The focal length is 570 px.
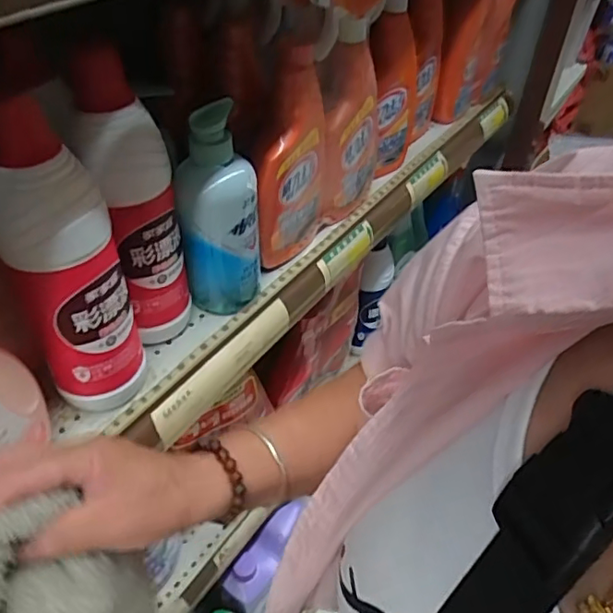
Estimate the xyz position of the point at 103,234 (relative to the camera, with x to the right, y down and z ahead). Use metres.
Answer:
(-0.136, -0.049, 0.385)

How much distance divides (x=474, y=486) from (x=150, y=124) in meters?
0.34

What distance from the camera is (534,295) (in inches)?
8.43

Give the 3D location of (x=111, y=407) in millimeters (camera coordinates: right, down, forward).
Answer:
(-162, 84, 474)

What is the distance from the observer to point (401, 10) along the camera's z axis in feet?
2.15

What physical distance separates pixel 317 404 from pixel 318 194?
28.7 centimetres

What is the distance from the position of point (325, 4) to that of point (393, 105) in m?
0.21

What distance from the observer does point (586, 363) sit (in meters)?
0.21

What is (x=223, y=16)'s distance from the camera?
0.58 metres

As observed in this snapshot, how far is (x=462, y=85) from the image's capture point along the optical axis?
880 millimetres

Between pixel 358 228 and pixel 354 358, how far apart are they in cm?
34.0

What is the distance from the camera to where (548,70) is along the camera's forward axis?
3.258 ft

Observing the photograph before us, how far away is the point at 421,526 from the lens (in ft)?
0.81

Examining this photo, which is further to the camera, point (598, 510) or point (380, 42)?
point (380, 42)

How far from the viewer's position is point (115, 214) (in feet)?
1.41

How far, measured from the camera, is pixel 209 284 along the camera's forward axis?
0.56 meters

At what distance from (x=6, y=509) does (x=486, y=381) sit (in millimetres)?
237

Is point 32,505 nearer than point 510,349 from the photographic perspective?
No

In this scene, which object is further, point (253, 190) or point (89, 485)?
point (253, 190)

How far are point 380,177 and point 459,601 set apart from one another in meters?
0.62

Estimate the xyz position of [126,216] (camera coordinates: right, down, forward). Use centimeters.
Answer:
(-13.7, -6.8, 43.4)

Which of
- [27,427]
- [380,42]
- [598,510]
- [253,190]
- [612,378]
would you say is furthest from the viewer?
[380,42]

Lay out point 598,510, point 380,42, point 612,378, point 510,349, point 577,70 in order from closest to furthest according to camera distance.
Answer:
point 598,510 < point 612,378 < point 510,349 < point 380,42 < point 577,70
